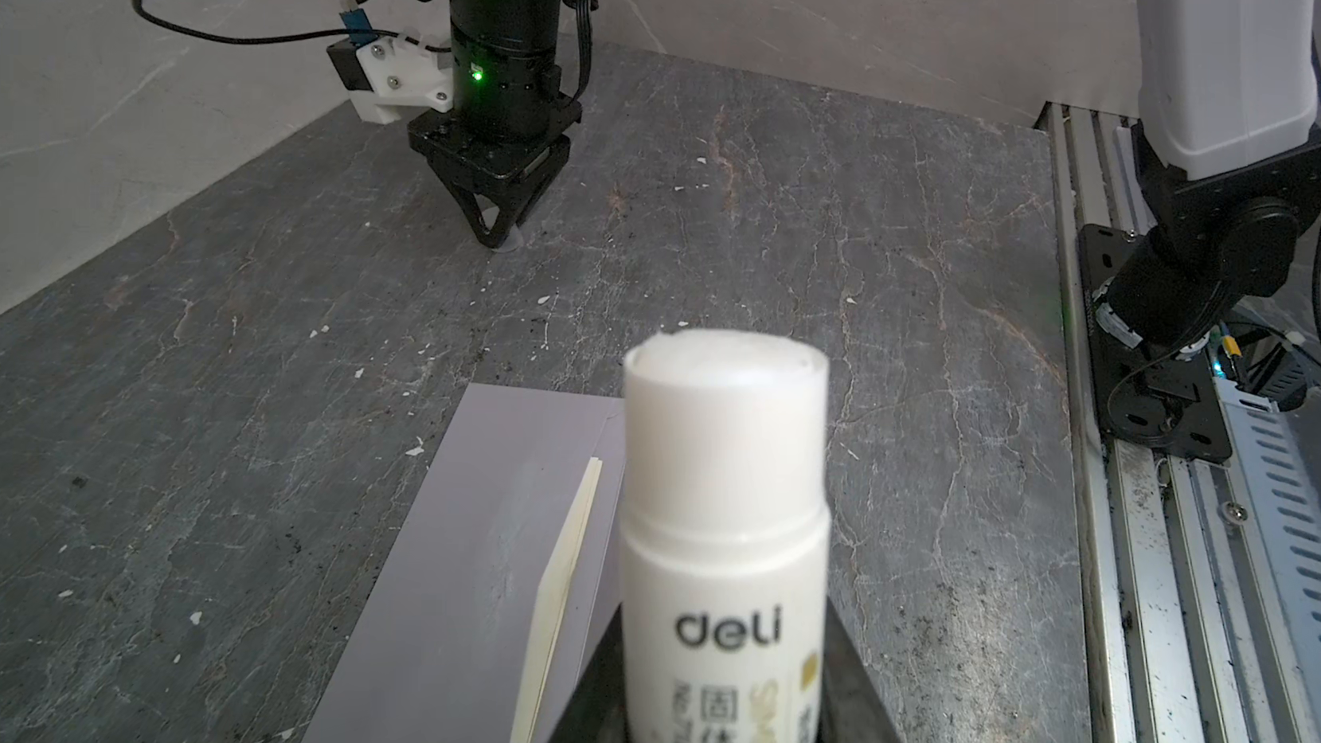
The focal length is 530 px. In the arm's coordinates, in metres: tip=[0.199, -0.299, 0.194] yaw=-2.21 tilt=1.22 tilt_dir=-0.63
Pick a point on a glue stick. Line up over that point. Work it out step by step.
Glue stick: pixel (724, 538)
Where the gripper would land: (721, 638)
Offset right in the image: about 0.001 m
Offset up in the image: about -0.004 m
Image right, in the arm's axes = (cos(yaw), sin(yaw)) = (cos(-2.21), sin(-2.21)) = (-0.597, -0.803)
Image up, in the arm's axes = (-sin(yaw), cos(yaw)) = (0.803, -0.597)
Move = offset right * image right + offset up * image up = 0.001 * (-0.597, -0.803) + (-0.004) * (0.803, -0.597) = (-0.004, 0.002) m
New position = tip + move = (0.199, -0.299) + (-0.004, 0.002) = (0.195, -0.297) m
Length of the move = sqrt((-0.004)^2 + 0.002^2) = 0.004 m
Lined up to begin with (within 0.02 m)? 0.004 < 0.02, so yes
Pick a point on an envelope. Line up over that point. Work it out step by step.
Envelope: pixel (458, 556)
Where the gripper would land: (721, 638)
Offset right in the image: about -0.138 m
Offset up in the image: about 0.084 m
Image right, in the arm's axes = (cos(yaw), sin(yaw)) = (cos(-2.21), sin(-2.21)) = (-0.597, -0.803)
Image up, in the arm's axes = (-sin(yaw), cos(yaw)) = (0.803, -0.597)
Move = offset right * image right + offset up * image up = -0.138 * (-0.597, -0.803) + 0.084 * (0.803, -0.597) = (0.150, 0.061) m
New position = tip + move = (0.199, -0.299) + (0.150, 0.061) = (0.349, -0.238) m
Length of the move = sqrt(0.150^2 + 0.061^2) = 0.162 m
Lined up to begin with (within 0.02 m)? 0.162 >= 0.02, so no
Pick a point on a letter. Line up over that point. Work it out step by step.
Letter: pixel (564, 588)
Where the gripper would land: (721, 638)
Offset right in the image: about -0.081 m
Offset up in the image: about 0.069 m
Image right, in the arm's axes = (cos(yaw), sin(yaw)) = (cos(-2.21), sin(-2.21)) = (-0.597, -0.803)
Image up, in the arm's axes = (-sin(yaw), cos(yaw)) = (0.803, -0.597)
Move = offset right * image right + offset up * image up = -0.081 * (-0.597, -0.803) + 0.069 * (0.803, -0.597) = (0.104, 0.024) m
New position = tip + move = (0.199, -0.299) + (0.104, 0.024) = (0.303, -0.275) m
Length of the move = sqrt(0.104^2 + 0.024^2) = 0.107 m
Lined up to begin with (within 0.02 m)? 0.107 >= 0.02, so no
